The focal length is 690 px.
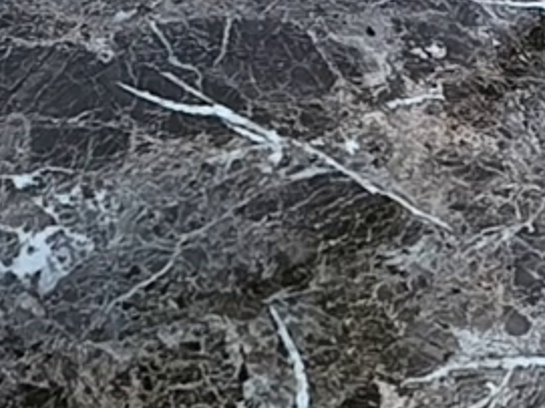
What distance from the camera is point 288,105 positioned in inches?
13.27

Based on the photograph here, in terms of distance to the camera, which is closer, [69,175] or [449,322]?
[69,175]

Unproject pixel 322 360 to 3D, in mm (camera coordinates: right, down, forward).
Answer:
(20, 63, 272)

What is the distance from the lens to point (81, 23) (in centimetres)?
32.1

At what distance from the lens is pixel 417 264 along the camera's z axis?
0.313 m

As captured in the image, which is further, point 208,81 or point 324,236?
point 208,81

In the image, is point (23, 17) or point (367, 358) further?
point (23, 17)

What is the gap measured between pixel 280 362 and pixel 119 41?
0.562 feet

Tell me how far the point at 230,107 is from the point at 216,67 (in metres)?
0.025

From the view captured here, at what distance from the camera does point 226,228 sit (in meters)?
0.289

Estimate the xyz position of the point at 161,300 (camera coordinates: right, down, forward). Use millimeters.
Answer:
(-43, 37, 263)

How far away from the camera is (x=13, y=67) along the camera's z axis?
29.6cm

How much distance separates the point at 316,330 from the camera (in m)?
0.278

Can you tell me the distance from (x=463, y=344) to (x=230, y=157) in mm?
135

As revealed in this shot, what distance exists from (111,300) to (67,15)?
0.151 meters

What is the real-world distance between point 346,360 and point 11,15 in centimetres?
22.4

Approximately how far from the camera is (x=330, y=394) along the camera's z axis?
26.6 centimetres

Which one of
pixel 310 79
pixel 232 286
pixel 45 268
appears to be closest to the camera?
pixel 45 268

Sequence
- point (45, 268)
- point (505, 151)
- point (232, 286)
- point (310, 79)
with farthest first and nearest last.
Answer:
point (505, 151), point (310, 79), point (232, 286), point (45, 268)

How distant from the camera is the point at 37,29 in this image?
1.021 feet

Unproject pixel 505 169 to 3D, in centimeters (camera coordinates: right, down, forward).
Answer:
(12.9, -2.0, 36.9)

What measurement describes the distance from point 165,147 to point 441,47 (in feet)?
0.641

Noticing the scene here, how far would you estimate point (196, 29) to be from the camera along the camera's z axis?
1.126ft
